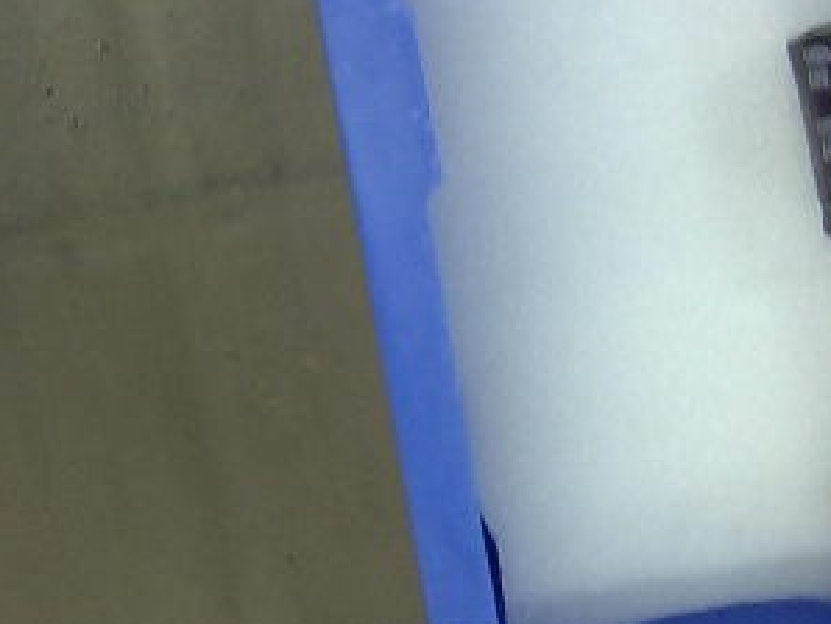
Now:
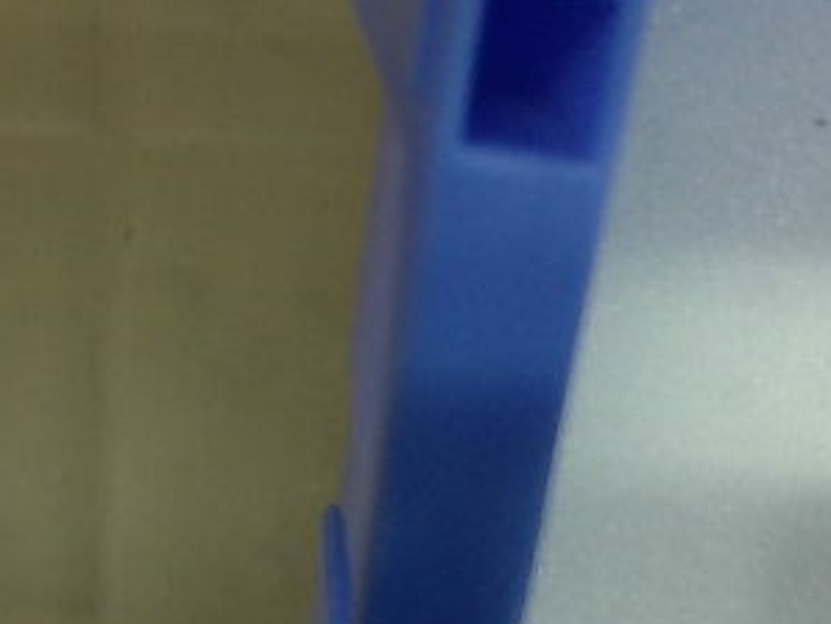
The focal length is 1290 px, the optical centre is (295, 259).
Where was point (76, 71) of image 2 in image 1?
out of view
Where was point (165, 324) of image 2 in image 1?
out of view
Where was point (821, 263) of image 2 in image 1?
out of view
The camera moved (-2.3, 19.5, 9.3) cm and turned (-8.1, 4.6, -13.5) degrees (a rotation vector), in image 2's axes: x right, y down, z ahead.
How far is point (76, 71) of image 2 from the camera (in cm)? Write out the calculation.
Same point in image 1: out of view, so can't triangulate
Estimated depth ~ 31.2 cm
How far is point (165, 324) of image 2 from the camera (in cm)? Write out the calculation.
Same point in image 1: out of view, so can't triangulate
Estimated depth ~ 33.2 cm
